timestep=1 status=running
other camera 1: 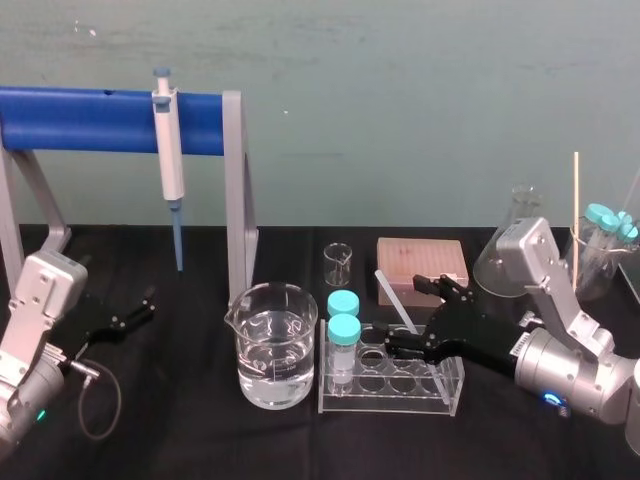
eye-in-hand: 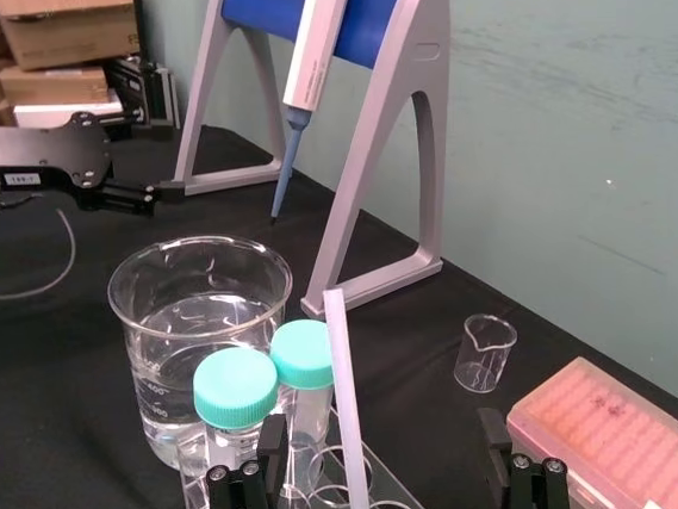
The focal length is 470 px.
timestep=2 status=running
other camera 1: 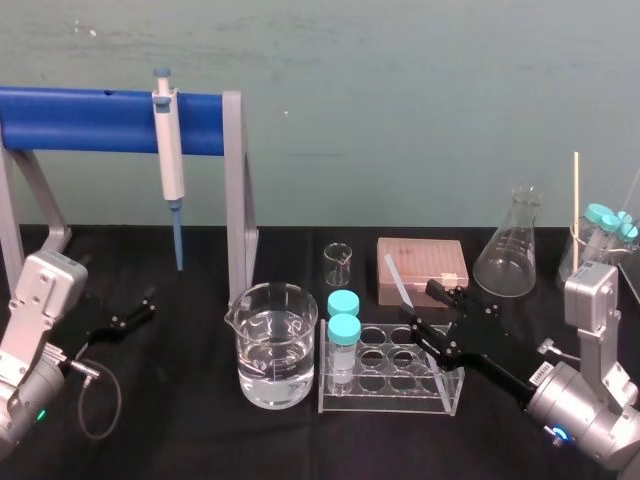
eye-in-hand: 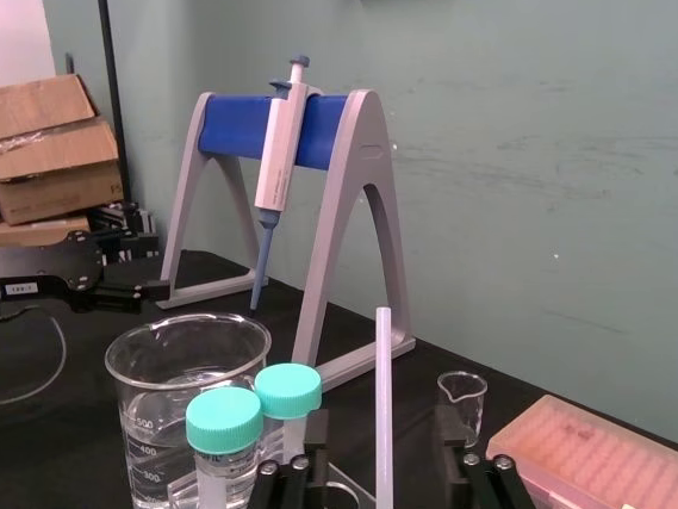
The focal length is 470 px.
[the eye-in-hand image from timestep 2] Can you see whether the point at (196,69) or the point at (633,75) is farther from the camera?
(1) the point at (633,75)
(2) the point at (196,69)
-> (2)
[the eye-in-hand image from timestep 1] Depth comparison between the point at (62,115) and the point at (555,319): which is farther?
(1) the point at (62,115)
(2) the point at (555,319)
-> (1)
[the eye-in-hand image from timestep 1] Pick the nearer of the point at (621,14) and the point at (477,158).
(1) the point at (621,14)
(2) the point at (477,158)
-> (1)
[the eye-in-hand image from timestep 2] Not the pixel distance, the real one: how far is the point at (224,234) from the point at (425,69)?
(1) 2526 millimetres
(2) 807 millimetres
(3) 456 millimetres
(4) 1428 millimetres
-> (2)
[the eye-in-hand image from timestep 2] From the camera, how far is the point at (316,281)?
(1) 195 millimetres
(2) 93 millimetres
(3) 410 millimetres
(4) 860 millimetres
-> (3)
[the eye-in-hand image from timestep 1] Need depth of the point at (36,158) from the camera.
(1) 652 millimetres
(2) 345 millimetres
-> (2)
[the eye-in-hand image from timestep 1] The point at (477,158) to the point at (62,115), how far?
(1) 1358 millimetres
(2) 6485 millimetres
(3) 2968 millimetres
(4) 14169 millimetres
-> (1)
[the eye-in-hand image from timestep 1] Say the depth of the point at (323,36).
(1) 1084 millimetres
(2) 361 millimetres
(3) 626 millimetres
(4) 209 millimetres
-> (2)
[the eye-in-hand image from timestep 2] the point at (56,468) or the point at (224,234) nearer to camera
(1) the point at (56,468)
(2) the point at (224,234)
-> (1)
